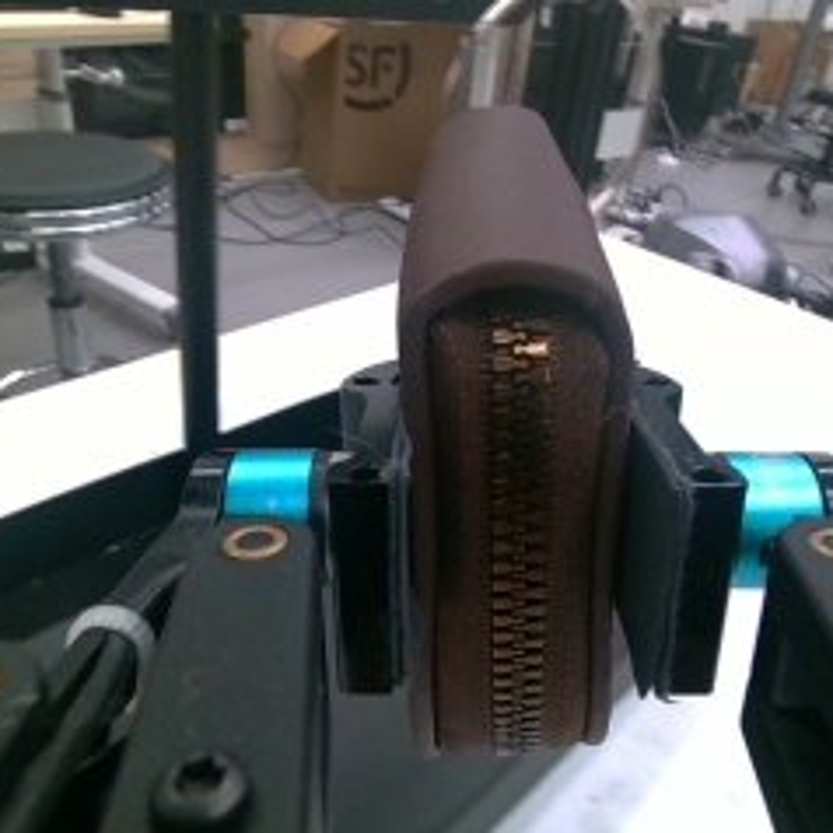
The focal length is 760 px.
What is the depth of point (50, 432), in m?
0.335
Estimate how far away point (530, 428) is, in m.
0.086
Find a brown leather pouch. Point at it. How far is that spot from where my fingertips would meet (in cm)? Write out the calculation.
Where the fingertips would meet: pixel (502, 470), depth ~ 11.4 cm
Brown leather pouch: pixel (516, 341), depth ~ 8.4 cm
Forward = object depth - fingertip depth = 8.4 - 11.4 = -3.0 cm
Right of the fingertips ~ -0.1 cm
Down from the fingertips ~ -1.6 cm
Total distance = sqrt(forward**2 + right**2 + down**2) = sqrt((-3.0)**2 + (-0.1)**2 + (-1.6)**2) = 3.4 cm
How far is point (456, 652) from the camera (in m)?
0.095
